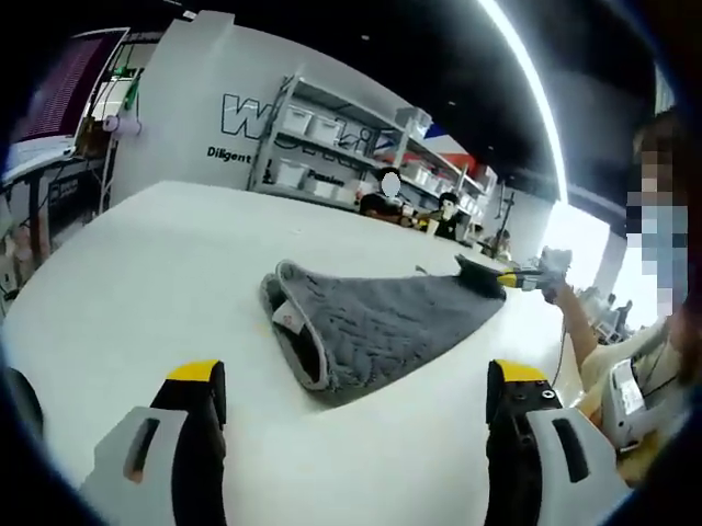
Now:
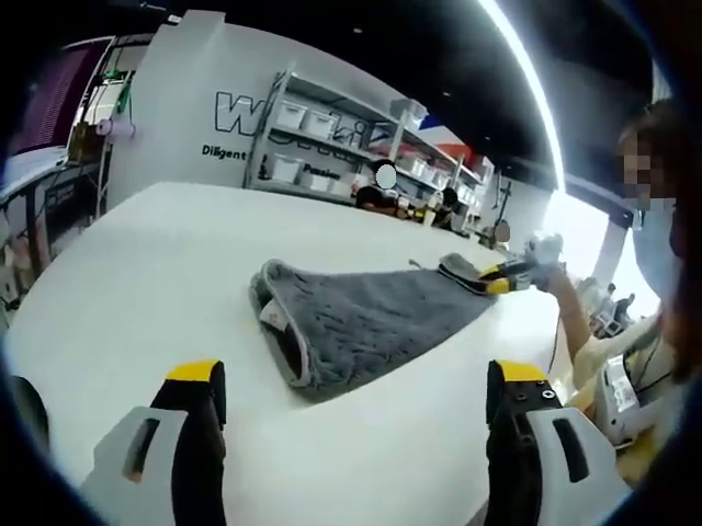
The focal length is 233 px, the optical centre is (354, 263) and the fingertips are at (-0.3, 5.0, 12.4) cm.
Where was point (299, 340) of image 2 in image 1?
[316, 342]
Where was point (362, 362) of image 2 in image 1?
[378, 365]
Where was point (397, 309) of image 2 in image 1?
[408, 314]
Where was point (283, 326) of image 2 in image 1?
[298, 327]
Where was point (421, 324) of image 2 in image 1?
[432, 330]
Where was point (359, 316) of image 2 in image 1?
[371, 319]
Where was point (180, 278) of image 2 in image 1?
[187, 277]
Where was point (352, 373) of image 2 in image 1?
[369, 376]
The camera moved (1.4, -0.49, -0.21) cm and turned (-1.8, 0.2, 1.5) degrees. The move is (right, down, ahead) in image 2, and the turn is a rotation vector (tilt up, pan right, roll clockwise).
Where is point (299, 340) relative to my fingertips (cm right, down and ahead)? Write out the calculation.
In image 1: (316, 342)
Lens distortion: small
With the camera's turn undone = (316, 342) rotated by (1.8, -0.2, -1.5) degrees = (318, 335)
Shift in x = 318 − 299 = 19 px
Pixels from centre = 318 − 354 = -36 px
Depth = (focal length × move right − pixels from centre × move ahead) ÷ shift = (233 × 1.4 − (-36) × (-0.21)) ÷ 19 = (326.2 − 7.56) ÷ 19 = 318.64 ÷ 19 = 16.8 cm
Right of the camera ≈ -4.2 cm
Down from the camera ≈ 5.9 cm
From the fingertips = (right, down, depth) − fingertips = (-4.2, 5.9, 16.8) − (-0.3, 5.0, 12.4) = (-3.9, 0.9, 4.4) cm
Would the fingertips close on that exact spot? no
